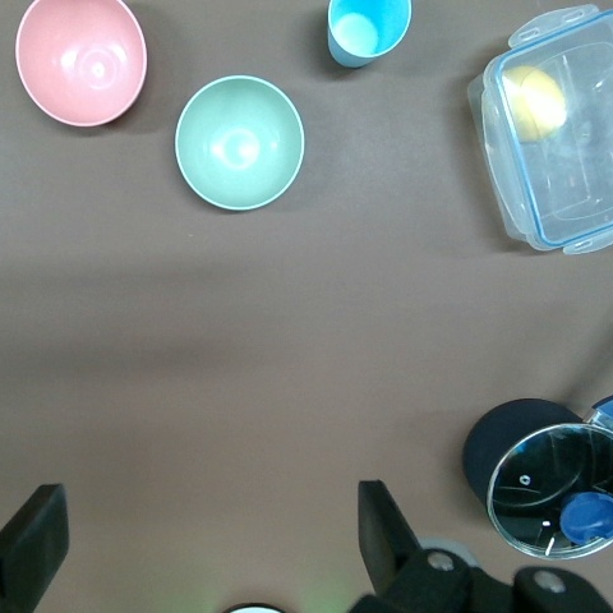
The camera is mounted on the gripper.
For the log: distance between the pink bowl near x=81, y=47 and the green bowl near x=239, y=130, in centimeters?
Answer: 19.6 cm
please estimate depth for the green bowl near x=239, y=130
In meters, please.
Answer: 0.564 m
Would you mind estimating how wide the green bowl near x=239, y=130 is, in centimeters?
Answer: 14.0 cm
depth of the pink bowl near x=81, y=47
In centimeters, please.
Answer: 54.3 cm
